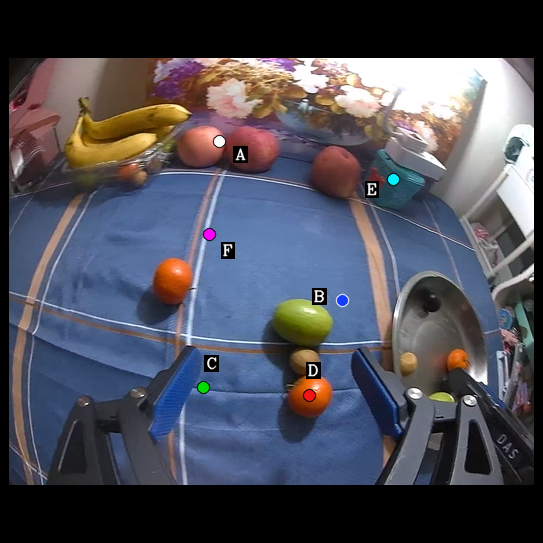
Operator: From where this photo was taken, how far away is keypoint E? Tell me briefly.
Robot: That's 11 in.
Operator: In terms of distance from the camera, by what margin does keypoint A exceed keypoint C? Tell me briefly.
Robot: It's 4 in farther away.
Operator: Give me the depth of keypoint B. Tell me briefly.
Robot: I'd estimate 8 in.
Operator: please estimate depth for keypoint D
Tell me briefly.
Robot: It's about 5 in away.
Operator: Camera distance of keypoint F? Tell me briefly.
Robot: 9 in.
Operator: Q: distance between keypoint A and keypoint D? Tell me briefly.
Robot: It comes to 13 in.
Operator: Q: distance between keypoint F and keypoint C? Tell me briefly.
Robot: That's roughly 6 in.
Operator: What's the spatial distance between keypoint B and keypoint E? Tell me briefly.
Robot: My estimate is 9 in.
